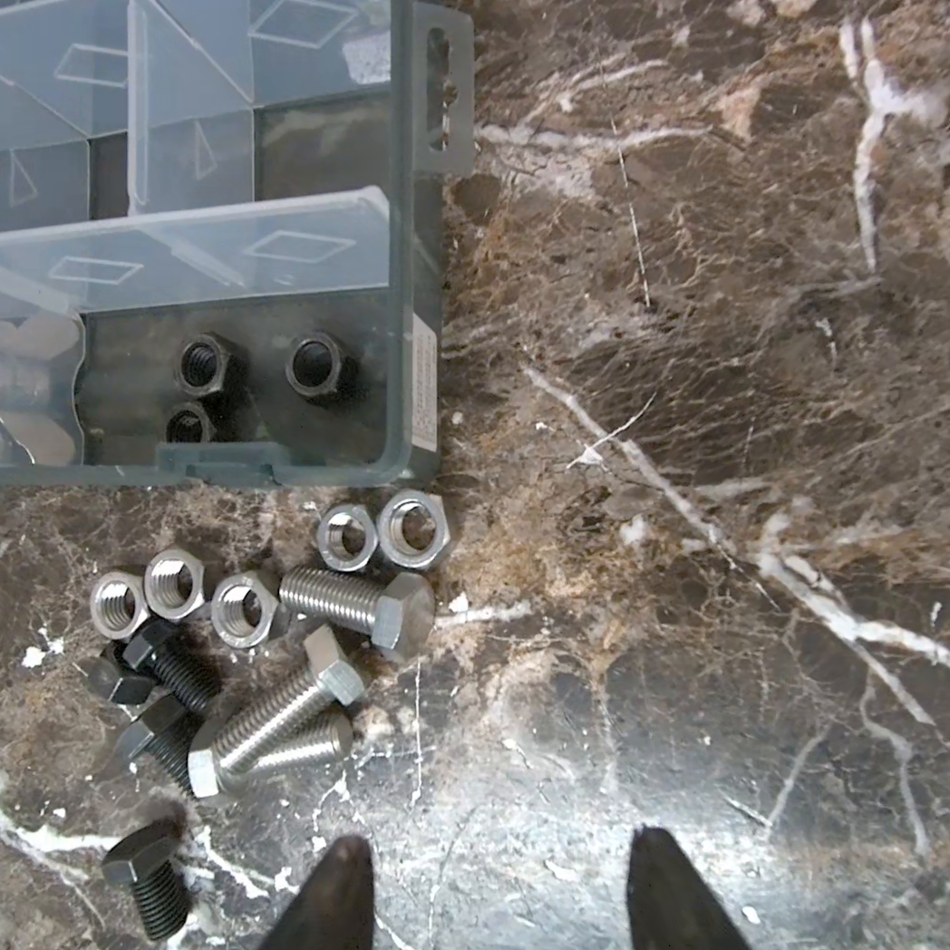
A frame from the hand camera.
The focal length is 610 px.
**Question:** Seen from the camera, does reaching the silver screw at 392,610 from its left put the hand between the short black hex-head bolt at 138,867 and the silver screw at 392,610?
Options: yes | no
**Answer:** yes

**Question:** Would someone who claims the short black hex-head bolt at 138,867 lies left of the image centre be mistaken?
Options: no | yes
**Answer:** no

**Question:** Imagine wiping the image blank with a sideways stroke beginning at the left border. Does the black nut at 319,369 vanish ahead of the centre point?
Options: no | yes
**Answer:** yes

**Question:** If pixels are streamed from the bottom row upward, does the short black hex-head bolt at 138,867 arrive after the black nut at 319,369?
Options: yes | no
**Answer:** no

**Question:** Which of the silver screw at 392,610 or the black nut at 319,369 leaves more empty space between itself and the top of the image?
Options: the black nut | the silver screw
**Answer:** the silver screw

